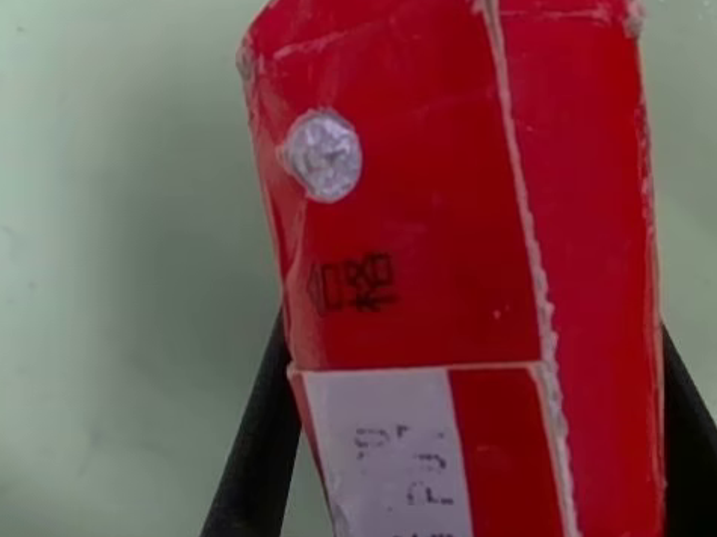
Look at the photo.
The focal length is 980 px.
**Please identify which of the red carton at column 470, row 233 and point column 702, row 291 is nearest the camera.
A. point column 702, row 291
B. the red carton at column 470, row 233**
B.

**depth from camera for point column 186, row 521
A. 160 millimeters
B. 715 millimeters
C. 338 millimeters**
A.

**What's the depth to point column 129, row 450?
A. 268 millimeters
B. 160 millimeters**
B.

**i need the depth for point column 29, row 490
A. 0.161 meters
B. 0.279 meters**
A.

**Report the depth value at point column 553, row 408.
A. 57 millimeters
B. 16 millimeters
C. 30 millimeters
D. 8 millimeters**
A.

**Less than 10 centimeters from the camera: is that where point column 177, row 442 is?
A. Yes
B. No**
B.

